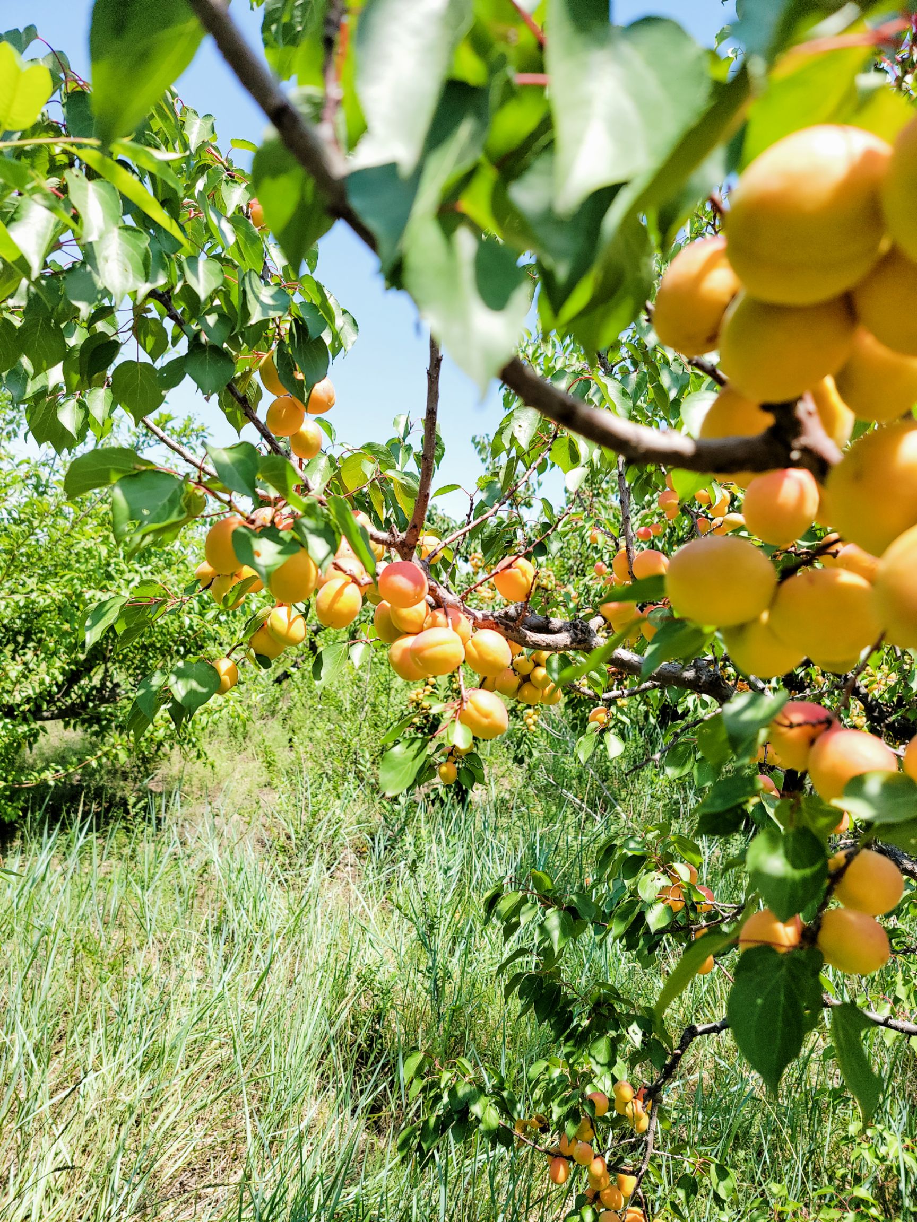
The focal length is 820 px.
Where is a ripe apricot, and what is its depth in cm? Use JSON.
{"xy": [809, 214], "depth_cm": 19.7}
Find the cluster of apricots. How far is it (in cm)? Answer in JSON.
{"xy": [846, 866], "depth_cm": 31.8}
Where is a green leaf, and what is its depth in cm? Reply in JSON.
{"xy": [467, 294], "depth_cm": 19.4}
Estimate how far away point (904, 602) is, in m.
0.222
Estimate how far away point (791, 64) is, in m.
0.202
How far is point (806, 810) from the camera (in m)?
0.316
